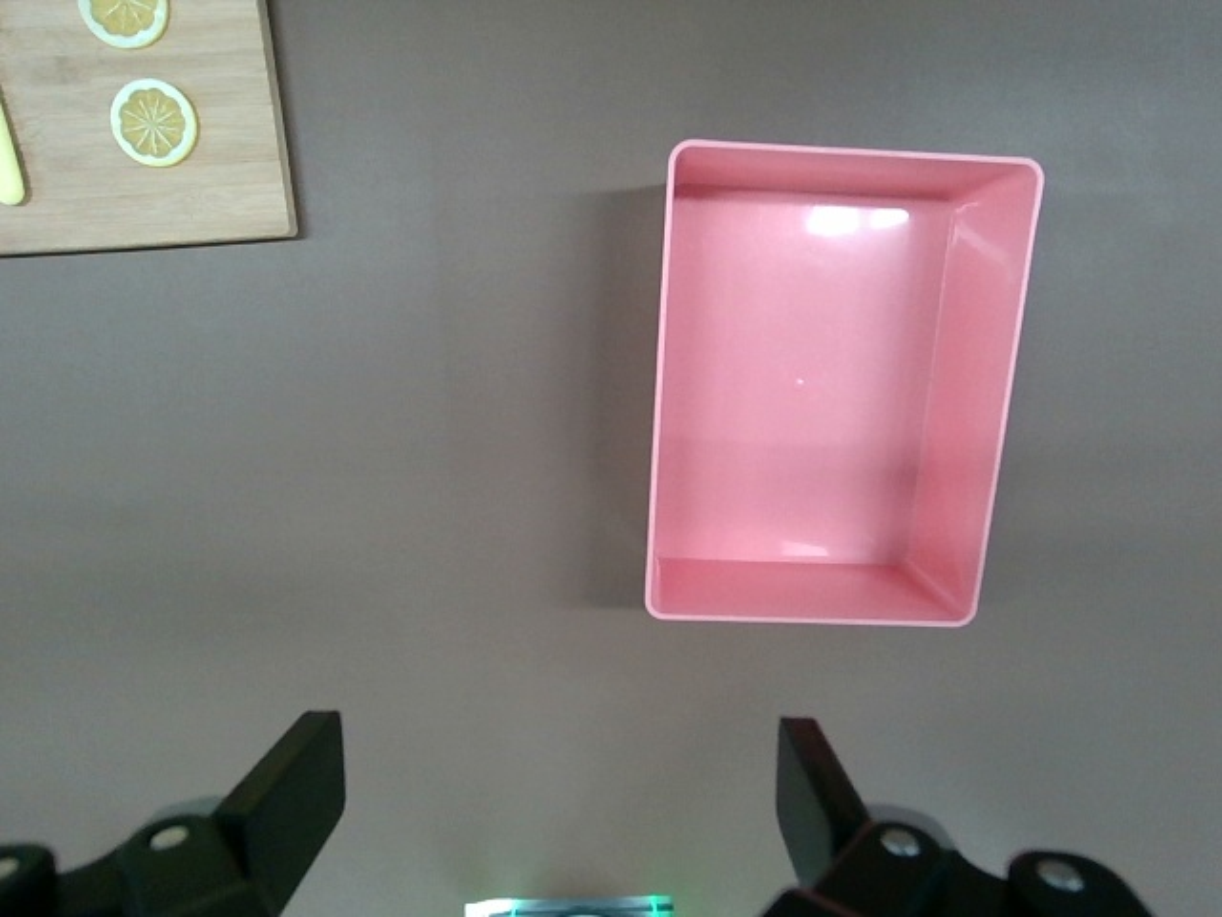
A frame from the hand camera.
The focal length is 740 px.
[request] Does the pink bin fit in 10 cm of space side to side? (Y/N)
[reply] N
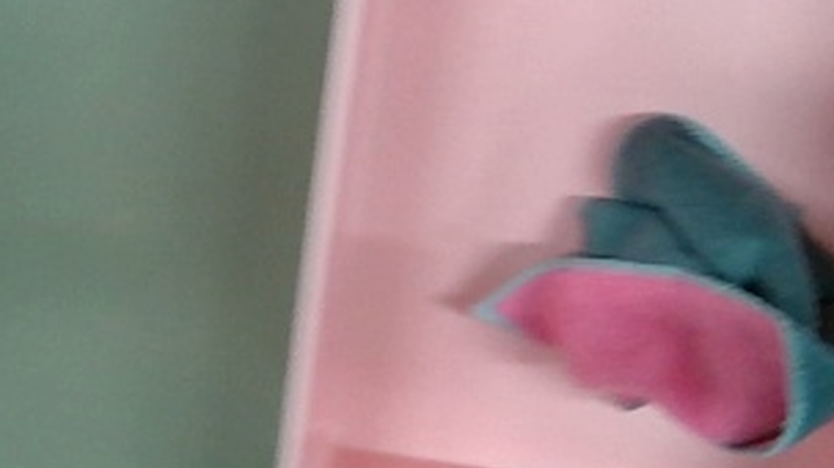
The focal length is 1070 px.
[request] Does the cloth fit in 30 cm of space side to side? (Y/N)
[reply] Y
